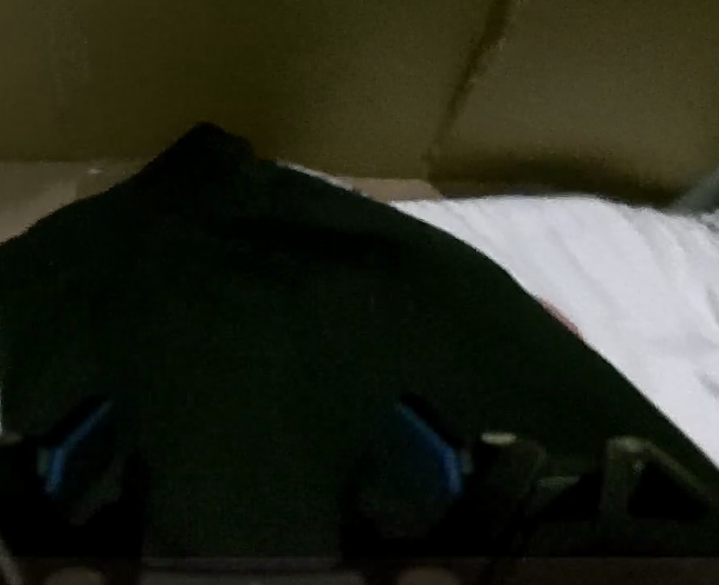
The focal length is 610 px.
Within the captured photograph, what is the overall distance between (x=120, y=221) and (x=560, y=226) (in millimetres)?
245

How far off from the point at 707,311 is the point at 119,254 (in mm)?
358

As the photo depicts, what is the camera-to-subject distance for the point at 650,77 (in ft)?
0.99

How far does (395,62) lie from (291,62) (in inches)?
2.20

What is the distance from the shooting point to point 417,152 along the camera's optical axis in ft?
1.19

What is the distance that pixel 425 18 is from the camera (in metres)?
0.28

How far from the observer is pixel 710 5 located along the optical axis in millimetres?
245

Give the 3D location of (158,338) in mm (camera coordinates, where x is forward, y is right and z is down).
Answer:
(227, -79, 19)

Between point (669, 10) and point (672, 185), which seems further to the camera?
point (672, 185)

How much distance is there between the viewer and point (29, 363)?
0.21 m

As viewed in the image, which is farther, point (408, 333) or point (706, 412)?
point (706, 412)

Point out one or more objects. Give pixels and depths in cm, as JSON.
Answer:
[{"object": "white sheet", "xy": [597, 279], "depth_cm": 33.6}, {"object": "black garment", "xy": [242, 310], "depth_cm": 24.4}]

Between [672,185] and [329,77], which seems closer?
[329,77]

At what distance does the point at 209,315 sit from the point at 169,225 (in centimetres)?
4.9

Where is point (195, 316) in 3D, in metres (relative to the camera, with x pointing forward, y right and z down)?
(0.236, -0.066, 0.010)

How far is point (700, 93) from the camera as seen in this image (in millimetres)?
314

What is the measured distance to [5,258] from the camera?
230 mm

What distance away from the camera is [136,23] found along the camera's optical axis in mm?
256
